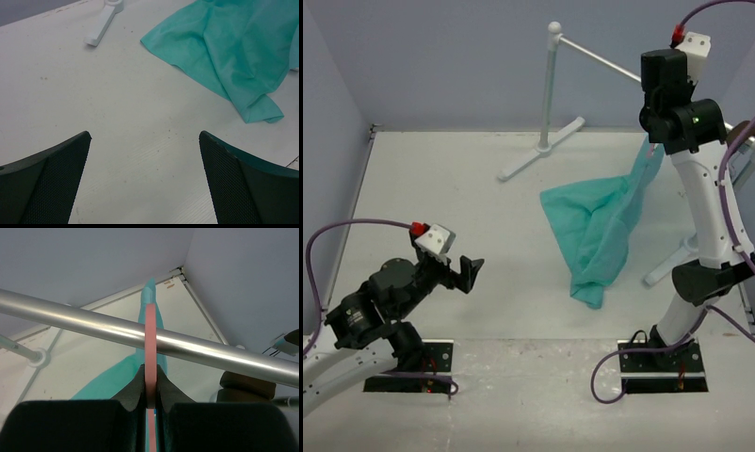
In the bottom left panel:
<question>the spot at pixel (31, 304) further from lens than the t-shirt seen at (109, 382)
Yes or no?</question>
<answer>No</answer>
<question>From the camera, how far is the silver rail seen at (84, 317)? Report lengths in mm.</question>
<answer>136 millimetres</answer>
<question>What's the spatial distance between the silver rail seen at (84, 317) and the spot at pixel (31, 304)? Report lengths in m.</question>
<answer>0.042 metres</answer>
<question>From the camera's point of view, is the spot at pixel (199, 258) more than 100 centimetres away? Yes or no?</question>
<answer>No</answer>
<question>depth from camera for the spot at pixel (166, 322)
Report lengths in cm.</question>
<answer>61.5 centimetres</answer>
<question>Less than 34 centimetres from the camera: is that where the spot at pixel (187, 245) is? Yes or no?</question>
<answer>No</answer>
